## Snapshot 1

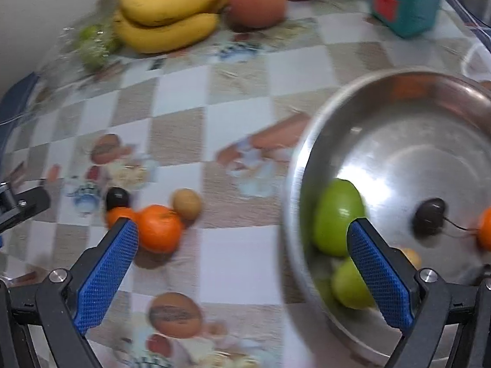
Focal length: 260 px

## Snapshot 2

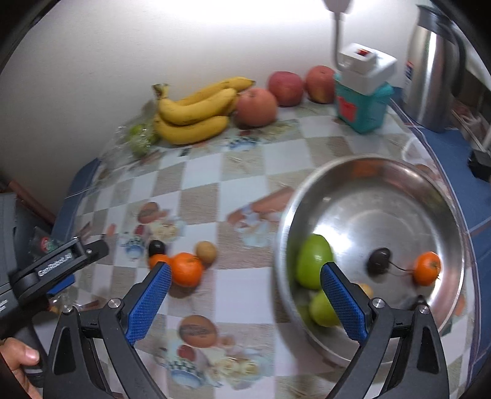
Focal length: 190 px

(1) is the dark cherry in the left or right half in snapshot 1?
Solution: right
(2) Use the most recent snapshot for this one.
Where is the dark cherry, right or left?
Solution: right
